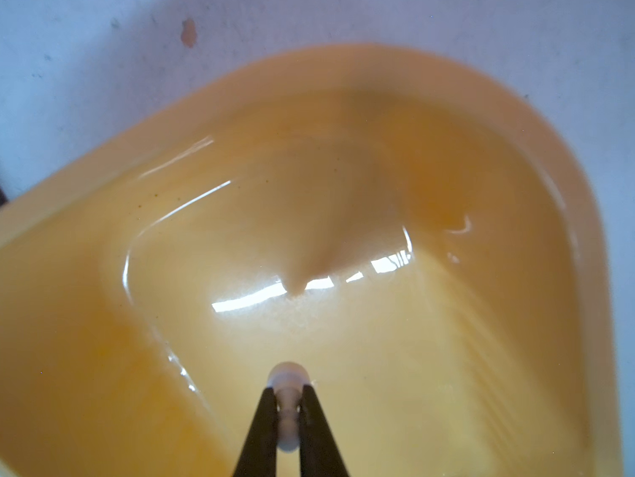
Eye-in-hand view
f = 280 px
In three-dimensional space, how far apart are the spot at pixel 314,395 and the spot at pixel 461,343?
(1) 2.3cm
(2) 7.9cm
(3) 5.2cm
(4) 3.5cm
=> (2)
Quick one: depth of the spot at pixel 166,319?
(1) 7.5cm
(2) 23.1cm
(3) 4.2cm
(4) 13.1cm
=> (4)
Can you tell me which is farther away, the spot at pixel 376,240 or the spot at pixel 314,395?
(1) the spot at pixel 314,395
(2) the spot at pixel 376,240
=> (2)
Depth to the spot at pixel 461,343, please.
(1) 50.4cm
(2) 13.3cm
(3) 25.9cm
(4) 6.9cm
=> (2)
